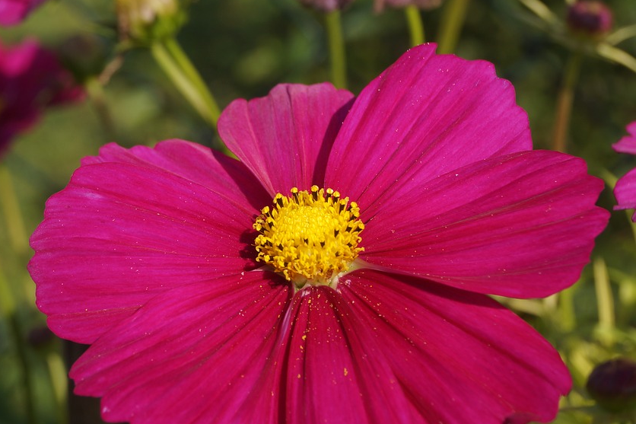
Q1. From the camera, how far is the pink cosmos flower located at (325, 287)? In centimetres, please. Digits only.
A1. 22.8

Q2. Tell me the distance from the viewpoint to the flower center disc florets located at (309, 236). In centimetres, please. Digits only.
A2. 22.4

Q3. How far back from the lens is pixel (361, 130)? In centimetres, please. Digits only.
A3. 22.4

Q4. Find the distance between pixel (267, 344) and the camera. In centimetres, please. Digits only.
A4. 21.6

